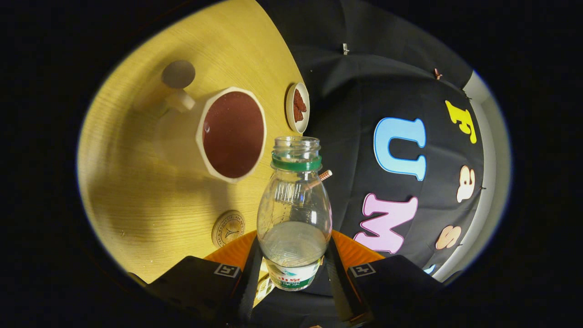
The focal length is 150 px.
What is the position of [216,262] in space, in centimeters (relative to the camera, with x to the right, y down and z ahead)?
(-5.4, 7.2, 7.2)

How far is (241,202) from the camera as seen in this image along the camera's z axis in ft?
1.009

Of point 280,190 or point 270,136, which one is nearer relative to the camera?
point 280,190

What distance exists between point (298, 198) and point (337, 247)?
57 millimetres

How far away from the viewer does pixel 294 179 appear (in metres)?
0.092

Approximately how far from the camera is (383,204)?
57.2cm

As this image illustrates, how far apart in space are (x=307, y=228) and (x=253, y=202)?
0.292 m

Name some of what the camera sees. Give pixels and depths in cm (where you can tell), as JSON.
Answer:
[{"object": "small dish", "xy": [298, 107], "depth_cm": 53.0}, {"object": "bottle", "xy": [294, 214], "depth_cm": 9.0}, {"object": "cup", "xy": [230, 134]}, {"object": "coaster", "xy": [228, 228], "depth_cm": 25.8}, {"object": "table", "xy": [150, 200]}]

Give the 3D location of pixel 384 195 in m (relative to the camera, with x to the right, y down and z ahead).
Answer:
(0.400, 0.131, 0.574)

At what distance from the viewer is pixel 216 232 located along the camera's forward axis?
227 millimetres

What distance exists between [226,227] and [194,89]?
0.936ft

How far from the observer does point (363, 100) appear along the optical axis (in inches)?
25.30

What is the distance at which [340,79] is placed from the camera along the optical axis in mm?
694

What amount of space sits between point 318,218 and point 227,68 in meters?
0.304

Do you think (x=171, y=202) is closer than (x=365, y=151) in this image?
Yes

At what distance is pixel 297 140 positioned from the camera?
3.41 inches

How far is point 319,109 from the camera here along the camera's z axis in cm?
71.3

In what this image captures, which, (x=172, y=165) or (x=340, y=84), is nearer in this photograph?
(x=172, y=165)
